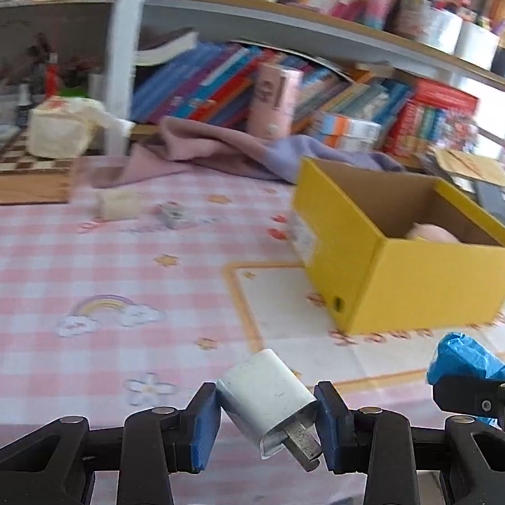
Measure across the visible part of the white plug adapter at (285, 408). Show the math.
Physical span ≈ 2.5 cm
Edges: (248, 438), (308, 390)
Apparent span = √((308 − 248)² + (438 − 390)²) = 77 px
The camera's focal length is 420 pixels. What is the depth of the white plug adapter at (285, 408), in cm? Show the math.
Distance from the camera = focal length × physical span / apparent span = 420 × 2.5 / 77 = 13.6 cm
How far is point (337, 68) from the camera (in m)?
0.852
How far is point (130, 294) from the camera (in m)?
0.428
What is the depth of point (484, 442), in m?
0.084
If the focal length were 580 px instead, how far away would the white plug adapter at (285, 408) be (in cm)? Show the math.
Distance from the camera = focal length × physical span / apparent span = 580 × 2.5 / 77 = 18.8 cm
